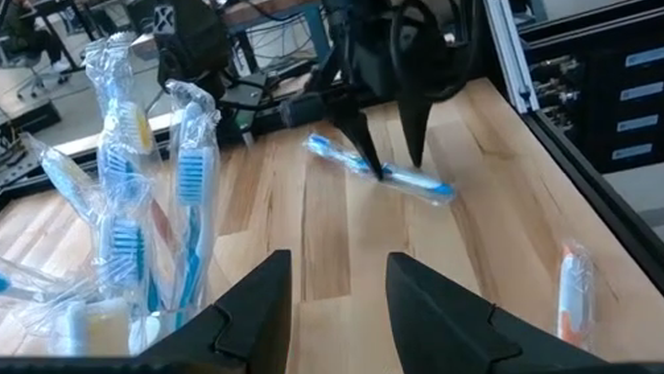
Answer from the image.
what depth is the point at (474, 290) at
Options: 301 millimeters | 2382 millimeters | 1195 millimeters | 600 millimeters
301 millimeters
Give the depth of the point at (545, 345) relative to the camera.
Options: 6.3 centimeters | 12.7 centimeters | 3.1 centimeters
6.3 centimeters
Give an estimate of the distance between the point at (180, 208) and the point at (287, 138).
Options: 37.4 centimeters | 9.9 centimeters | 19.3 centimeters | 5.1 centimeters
37.4 centimeters
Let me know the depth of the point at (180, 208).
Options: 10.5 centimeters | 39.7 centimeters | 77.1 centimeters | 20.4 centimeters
20.4 centimeters
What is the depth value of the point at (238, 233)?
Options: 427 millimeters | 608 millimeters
427 millimeters
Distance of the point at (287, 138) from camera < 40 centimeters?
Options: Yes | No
No
